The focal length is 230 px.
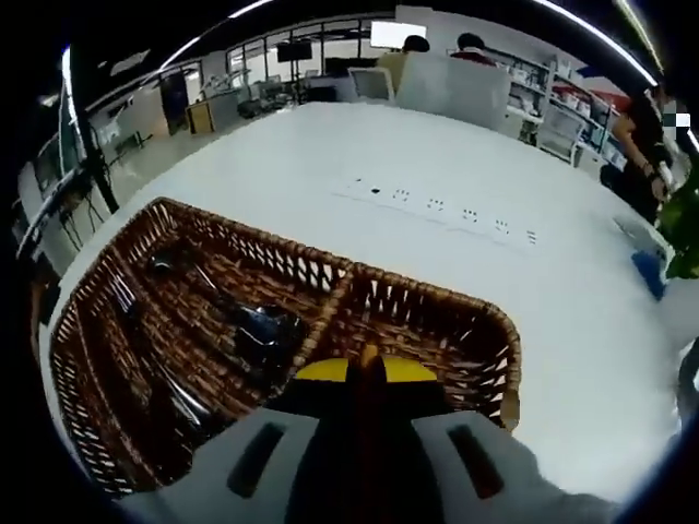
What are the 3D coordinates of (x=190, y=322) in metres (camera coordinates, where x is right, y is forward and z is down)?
(-0.131, 0.135, 0.052)

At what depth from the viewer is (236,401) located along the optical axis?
103 millimetres

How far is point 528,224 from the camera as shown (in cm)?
24.8

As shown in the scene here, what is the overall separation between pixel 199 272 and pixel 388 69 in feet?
6.41

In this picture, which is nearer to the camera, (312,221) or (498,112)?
(312,221)

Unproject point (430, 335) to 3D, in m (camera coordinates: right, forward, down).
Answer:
(0.045, 0.139, 0.052)

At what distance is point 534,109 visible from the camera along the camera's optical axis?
2610 mm

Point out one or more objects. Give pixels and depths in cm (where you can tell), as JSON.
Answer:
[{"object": "slim brown handle", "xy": [370, 357]}, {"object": "dark spoon", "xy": [260, 324], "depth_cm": 12.5}]

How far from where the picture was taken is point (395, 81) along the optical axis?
1.43m

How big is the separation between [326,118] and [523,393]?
667 millimetres

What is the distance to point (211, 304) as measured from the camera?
149 mm

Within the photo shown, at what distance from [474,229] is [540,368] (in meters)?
0.16

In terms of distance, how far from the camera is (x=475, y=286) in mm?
178

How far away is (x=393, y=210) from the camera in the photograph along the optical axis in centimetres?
24.5

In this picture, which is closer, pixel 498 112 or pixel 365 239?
pixel 365 239

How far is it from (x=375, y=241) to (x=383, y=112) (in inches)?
22.92

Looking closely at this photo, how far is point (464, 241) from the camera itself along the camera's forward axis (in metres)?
0.22

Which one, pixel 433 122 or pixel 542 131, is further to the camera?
pixel 542 131
